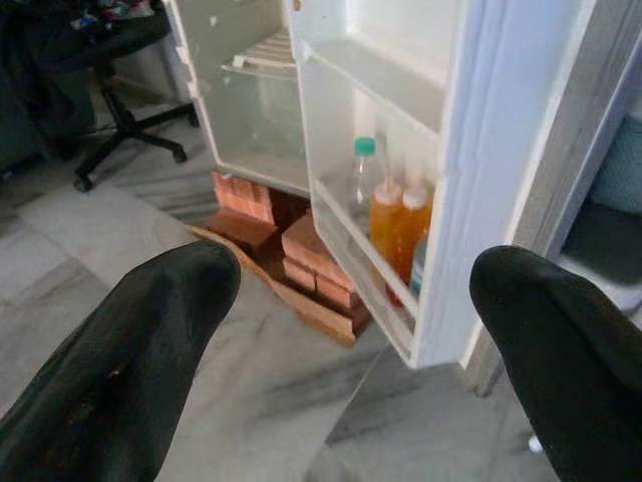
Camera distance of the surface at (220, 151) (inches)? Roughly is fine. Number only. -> 39
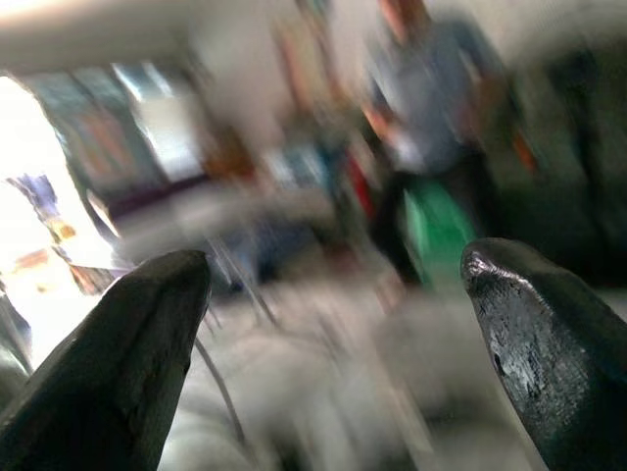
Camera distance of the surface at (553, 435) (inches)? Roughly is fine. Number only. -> 3
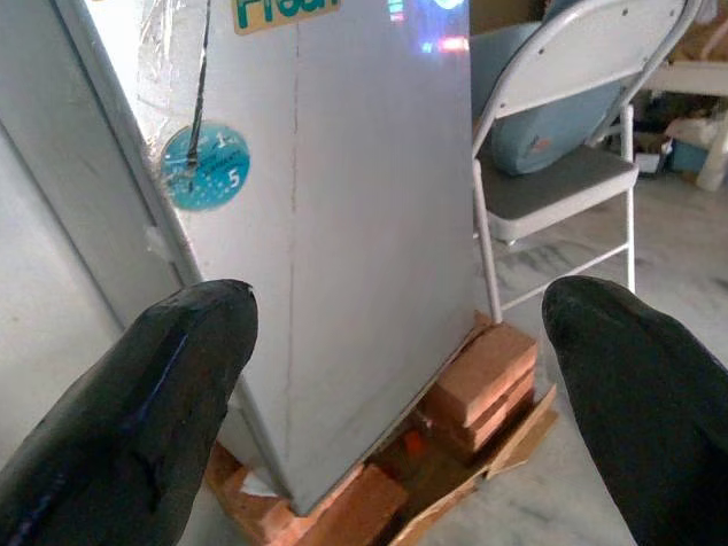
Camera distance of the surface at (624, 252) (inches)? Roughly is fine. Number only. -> 50
